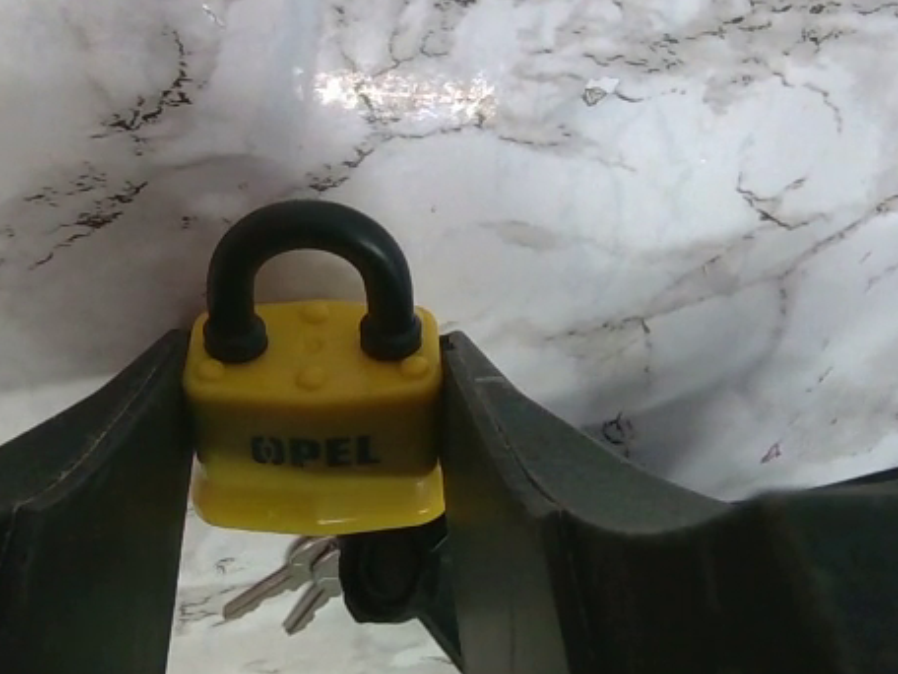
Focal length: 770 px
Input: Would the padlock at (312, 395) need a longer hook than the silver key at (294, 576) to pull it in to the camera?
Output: no
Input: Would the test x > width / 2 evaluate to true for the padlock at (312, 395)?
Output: no
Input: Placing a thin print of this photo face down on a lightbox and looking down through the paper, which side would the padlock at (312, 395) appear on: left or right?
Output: right
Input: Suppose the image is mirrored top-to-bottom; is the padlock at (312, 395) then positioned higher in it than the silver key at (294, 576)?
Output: no
